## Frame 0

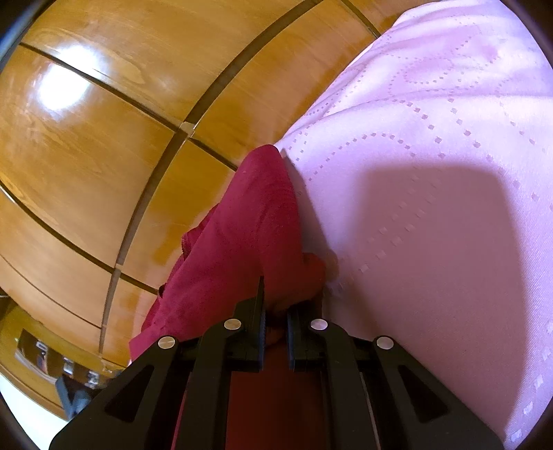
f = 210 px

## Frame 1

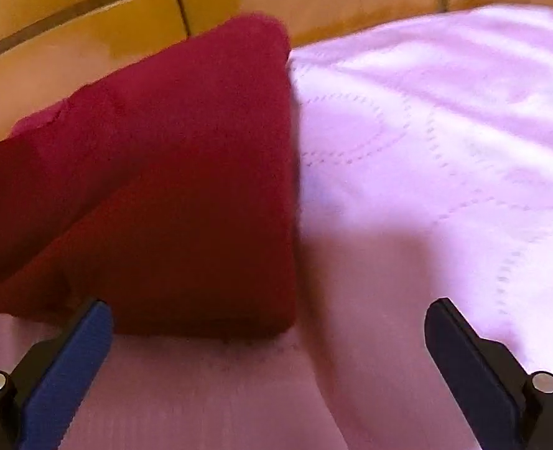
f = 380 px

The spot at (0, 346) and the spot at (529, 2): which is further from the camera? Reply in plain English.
Of the pair the spot at (0, 346) and the spot at (529, 2), the one farther out is the spot at (529, 2).
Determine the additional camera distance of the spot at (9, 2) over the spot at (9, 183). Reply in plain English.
The camera's distance to the spot at (9, 2) is greater than its distance to the spot at (9, 183) by 17.6 cm.
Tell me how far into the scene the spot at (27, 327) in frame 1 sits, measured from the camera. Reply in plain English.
Relative to the camera, the spot at (27, 327) in frame 1 sits at a depth of 21.1 cm.
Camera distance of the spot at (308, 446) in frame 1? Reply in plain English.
The camera is separated from the spot at (308, 446) in frame 1 by 13.1 cm.
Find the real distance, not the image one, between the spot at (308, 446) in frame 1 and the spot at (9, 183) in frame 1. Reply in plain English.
The vector from the spot at (308, 446) in frame 1 to the spot at (9, 183) in frame 1 has a length of 21.2 cm.
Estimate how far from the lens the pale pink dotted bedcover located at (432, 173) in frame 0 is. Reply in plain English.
Measured from the camera, the pale pink dotted bedcover located at (432, 173) in frame 0 is 8.3 cm away.
